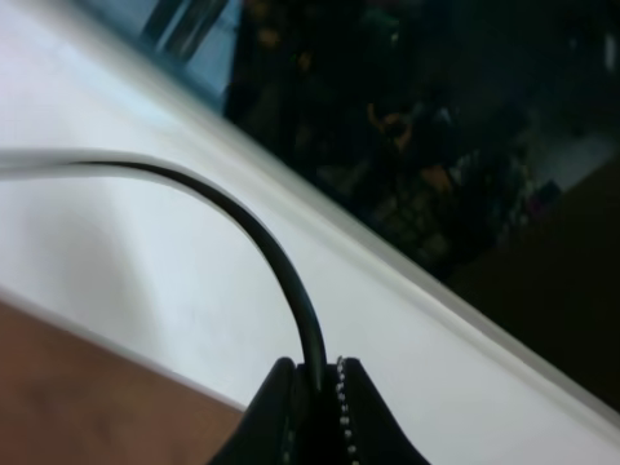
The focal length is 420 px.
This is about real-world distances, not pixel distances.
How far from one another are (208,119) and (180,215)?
0.114 m

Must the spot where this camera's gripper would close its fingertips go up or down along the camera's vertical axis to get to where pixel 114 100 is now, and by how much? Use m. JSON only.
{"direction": "up", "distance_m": 0.170}

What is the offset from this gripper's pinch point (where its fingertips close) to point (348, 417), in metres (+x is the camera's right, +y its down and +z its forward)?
(0.005, -0.004, -0.027)

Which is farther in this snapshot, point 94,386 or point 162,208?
point 94,386

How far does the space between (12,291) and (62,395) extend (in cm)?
15.5

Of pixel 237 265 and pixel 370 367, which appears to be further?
pixel 370 367

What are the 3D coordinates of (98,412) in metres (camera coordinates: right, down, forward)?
(-0.281, 0.240, 0.561)

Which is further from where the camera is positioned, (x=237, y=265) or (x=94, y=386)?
(x=94, y=386)

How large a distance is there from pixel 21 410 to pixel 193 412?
0.227 meters

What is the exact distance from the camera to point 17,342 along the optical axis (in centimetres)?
55.1

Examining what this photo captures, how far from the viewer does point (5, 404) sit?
1.640ft

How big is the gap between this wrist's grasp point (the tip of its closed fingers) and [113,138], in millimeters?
430

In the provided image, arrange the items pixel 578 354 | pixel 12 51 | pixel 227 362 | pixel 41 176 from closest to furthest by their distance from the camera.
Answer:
pixel 12 51
pixel 41 176
pixel 227 362
pixel 578 354

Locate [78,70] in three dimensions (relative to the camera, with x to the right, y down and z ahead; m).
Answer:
(-0.234, -0.164, 0.426)

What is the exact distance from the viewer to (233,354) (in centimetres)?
62.2

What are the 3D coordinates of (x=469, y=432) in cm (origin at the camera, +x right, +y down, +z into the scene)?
(28.1, 35.2, 72.8)

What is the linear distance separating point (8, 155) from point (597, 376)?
978 millimetres

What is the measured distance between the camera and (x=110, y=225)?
0.501 m

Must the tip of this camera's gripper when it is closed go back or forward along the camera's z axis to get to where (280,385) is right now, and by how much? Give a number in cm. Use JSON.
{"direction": "back", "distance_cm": 1.8}

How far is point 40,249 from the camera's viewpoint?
52.3 cm

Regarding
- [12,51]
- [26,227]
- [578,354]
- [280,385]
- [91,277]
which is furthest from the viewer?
[578,354]

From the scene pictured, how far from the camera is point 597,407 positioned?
742 millimetres

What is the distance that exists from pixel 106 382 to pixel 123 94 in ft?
1.302

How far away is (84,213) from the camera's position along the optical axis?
1.618 ft

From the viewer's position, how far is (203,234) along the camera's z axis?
50.6 cm

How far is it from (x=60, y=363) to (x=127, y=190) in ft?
0.904

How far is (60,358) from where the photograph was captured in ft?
1.879
